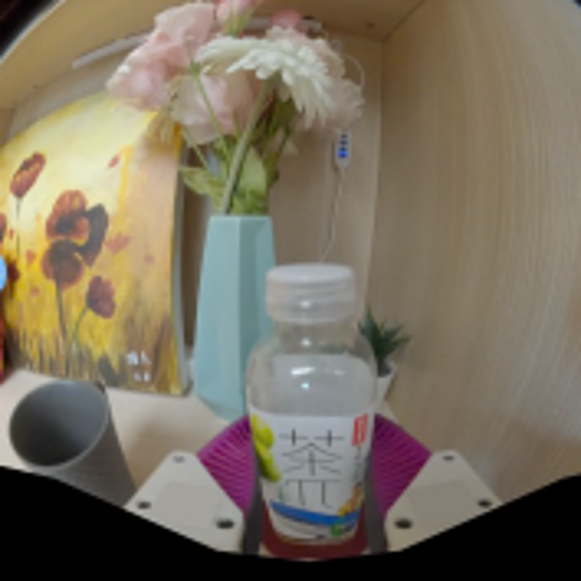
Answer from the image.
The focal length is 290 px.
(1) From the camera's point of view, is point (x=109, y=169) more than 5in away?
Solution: yes
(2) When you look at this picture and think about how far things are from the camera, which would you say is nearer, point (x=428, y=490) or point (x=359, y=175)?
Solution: point (x=428, y=490)
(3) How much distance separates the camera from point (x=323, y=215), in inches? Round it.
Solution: 14in
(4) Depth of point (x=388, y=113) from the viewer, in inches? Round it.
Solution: 12in
